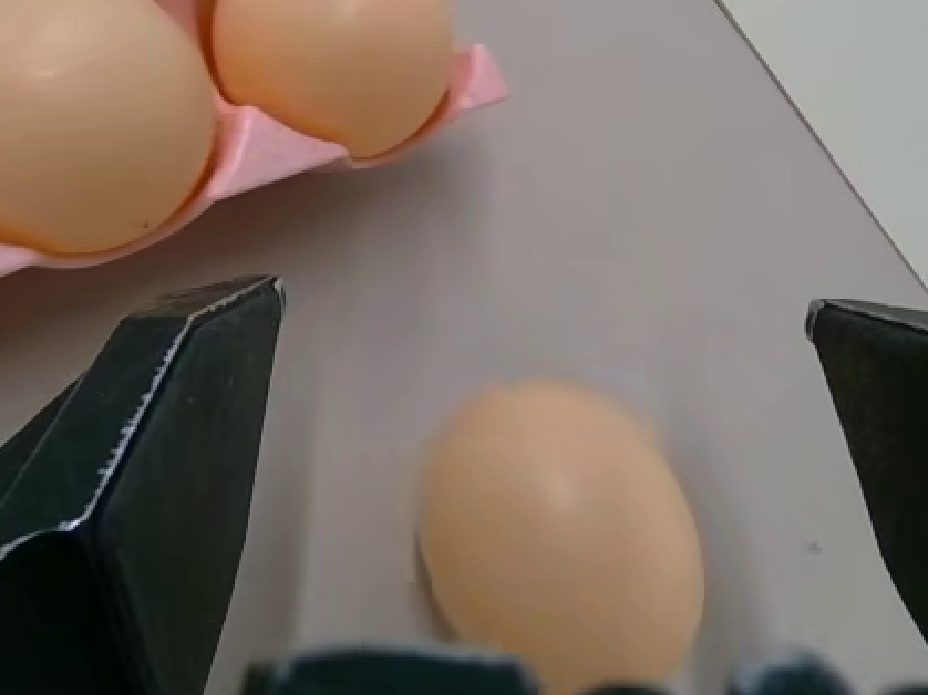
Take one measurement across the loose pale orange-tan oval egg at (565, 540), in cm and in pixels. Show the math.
Physical size ~ 4.0 cm
Edges: (429, 581), (688, 504)
Apparent size = sqrt((688 - 429)**2 + (581 - 504)**2) = 270 px
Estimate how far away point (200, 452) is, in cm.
7.4
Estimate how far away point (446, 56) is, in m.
0.150
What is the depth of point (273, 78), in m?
0.137
